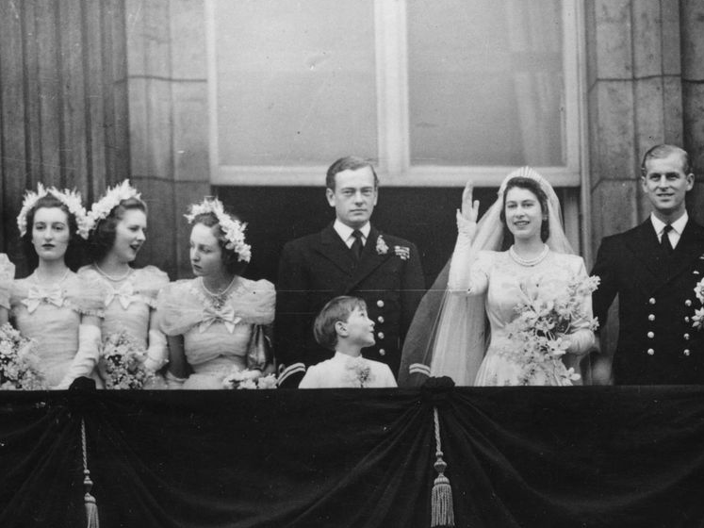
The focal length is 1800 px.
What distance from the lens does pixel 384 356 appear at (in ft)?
27.2

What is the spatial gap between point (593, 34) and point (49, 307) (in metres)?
3.04

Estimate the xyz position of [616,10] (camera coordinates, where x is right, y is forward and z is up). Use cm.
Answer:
(133, 909, 127)

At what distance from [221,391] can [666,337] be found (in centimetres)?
211

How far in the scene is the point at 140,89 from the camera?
29.2 feet

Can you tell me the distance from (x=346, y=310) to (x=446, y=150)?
1306 mm

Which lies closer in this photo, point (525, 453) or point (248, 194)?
point (525, 453)

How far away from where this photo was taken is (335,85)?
29.5ft

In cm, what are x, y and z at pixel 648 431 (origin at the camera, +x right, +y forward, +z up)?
(123, 745, -69)

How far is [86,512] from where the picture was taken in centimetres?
729

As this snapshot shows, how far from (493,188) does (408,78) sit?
2.31 feet

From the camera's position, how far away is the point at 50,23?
8.87 metres

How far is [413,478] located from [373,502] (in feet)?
0.62

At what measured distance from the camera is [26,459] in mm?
7310

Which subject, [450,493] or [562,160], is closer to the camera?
[450,493]

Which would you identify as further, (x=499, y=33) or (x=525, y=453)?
(x=499, y=33)

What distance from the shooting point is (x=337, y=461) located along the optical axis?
7407 mm

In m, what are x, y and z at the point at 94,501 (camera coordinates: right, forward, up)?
(-1.05, 7.32, -0.96)

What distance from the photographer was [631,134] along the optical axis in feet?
29.5

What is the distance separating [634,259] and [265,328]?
1.75m

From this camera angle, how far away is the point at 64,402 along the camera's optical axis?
7394 millimetres
